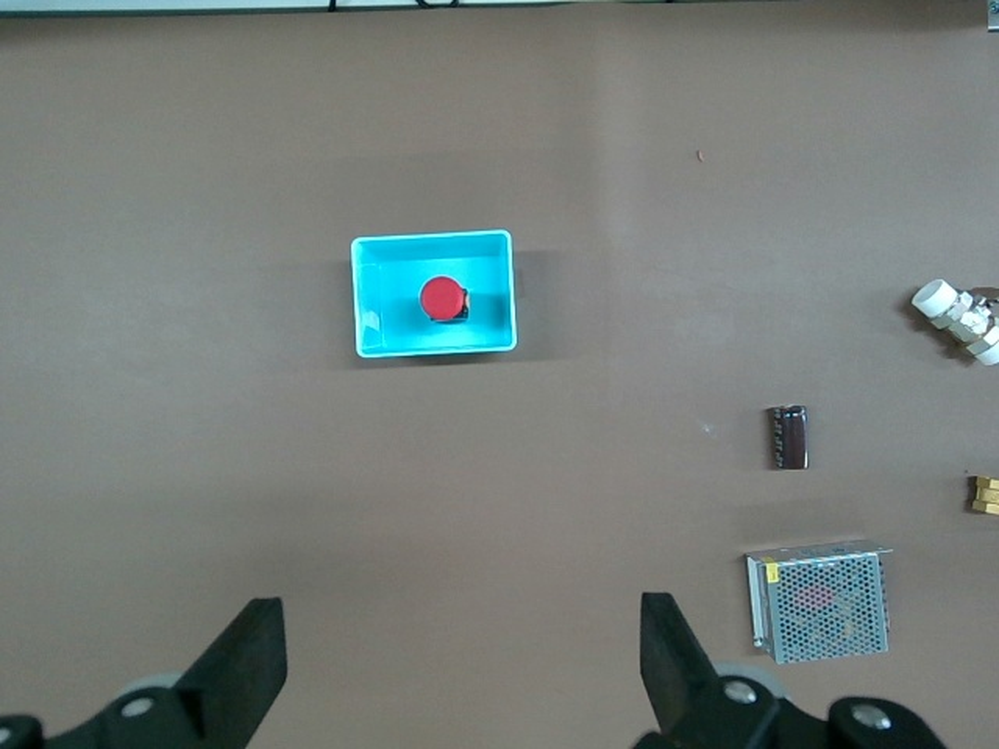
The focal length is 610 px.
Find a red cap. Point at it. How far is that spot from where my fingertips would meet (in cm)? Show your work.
Where the fingertips would meet: at (466, 609), depth ≈ 16.4 cm
Red cap: at (442, 297), depth ≈ 54.5 cm
Ahead = object depth - fingertip depth = 54.5 - 16.4 = 38.1 cm
Right of the fingertips ≈ -4.5 cm
Down from the fingertips ≈ -13.8 cm
Distance = √(ahead² + right² + down²) = √(38.1² + (-4.5)² + (-13.8)²) = 40.8 cm
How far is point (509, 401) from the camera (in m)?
0.618
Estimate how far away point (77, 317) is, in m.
0.619
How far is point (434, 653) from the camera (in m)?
0.626
